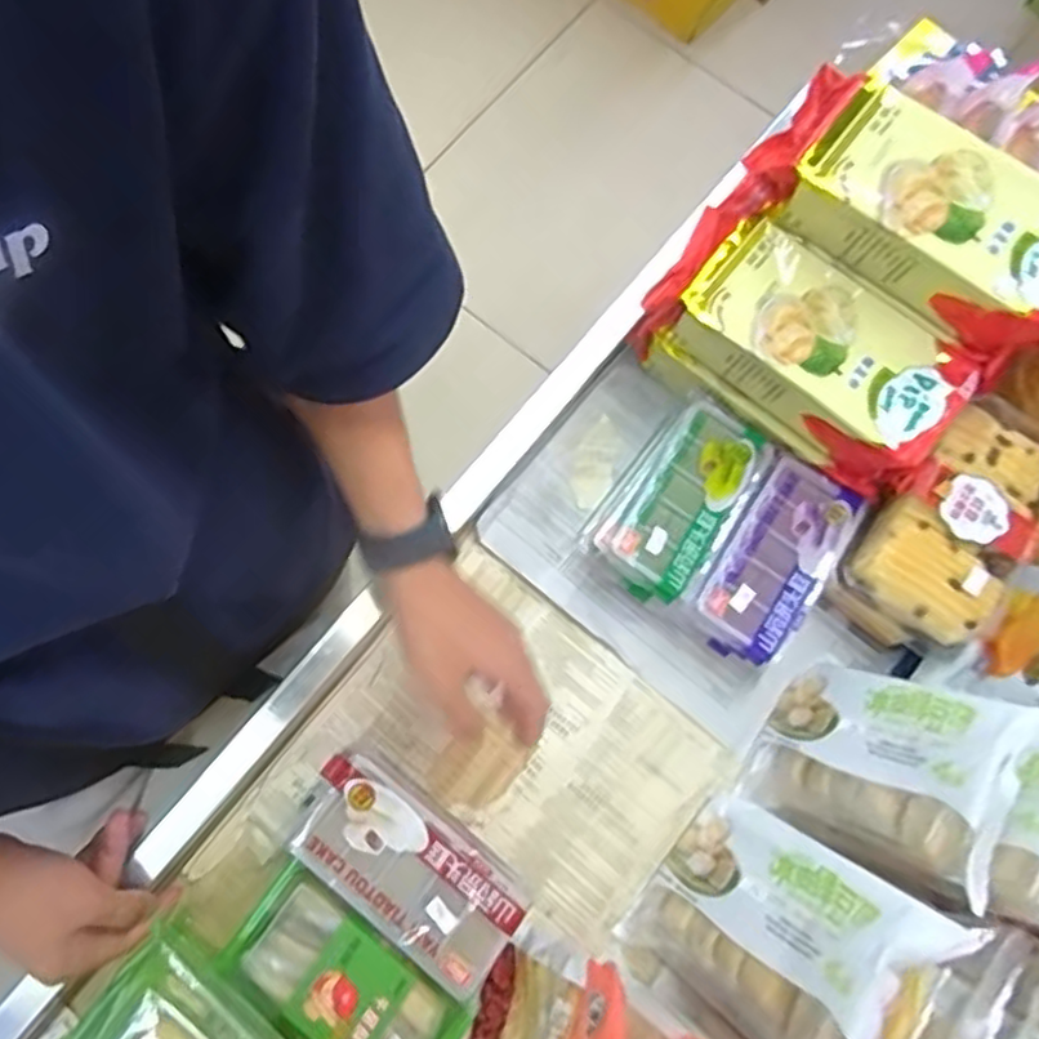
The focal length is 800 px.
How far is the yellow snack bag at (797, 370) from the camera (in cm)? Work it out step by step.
Edge pixels: (697, 273), (936, 444)
Physical span ≈ 23.5 cm
Span in pixels = √((936 − 697)² + (444 − 273)²) = 294 px
Depth = focal length × physical span ÷ span in pixels = 800 × 23.5 ÷ 294 = 63.9 cm
